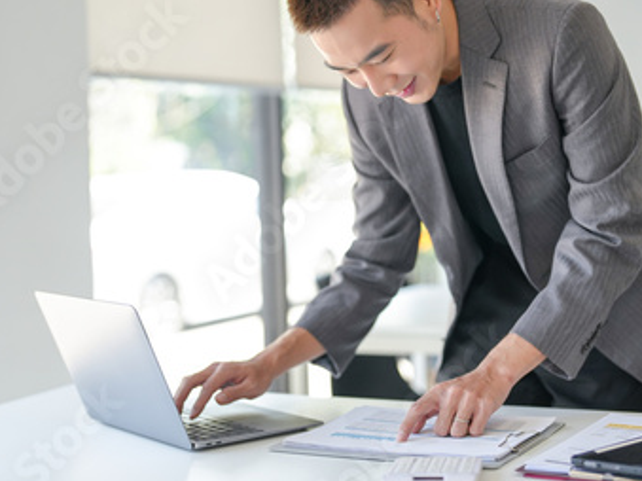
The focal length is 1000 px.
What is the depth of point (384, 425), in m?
1.369
